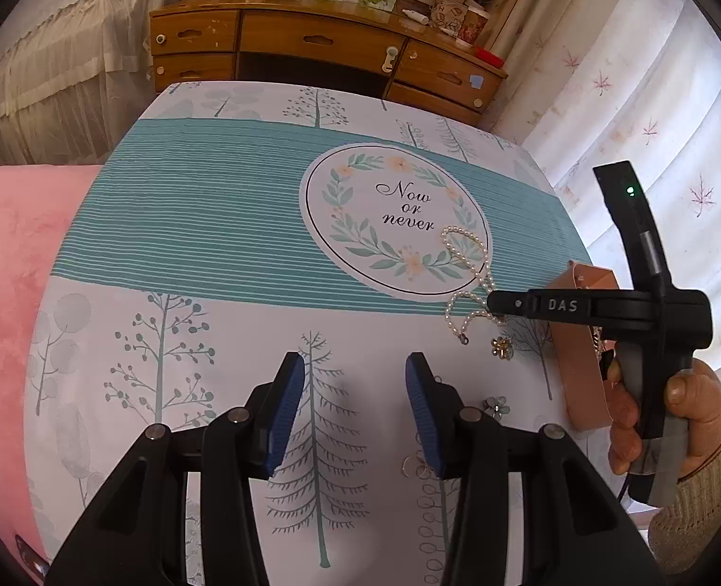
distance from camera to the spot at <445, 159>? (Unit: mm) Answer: Approx. 347mm.
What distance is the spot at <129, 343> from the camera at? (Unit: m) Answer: Approx. 0.151m.
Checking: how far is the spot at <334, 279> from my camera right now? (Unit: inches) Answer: Approx. 8.6in.
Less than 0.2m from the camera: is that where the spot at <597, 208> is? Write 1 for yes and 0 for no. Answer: 0
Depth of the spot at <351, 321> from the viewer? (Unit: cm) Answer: Approx. 20.7cm.
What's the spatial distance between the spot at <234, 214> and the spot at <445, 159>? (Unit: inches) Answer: Approx. 10.9in.
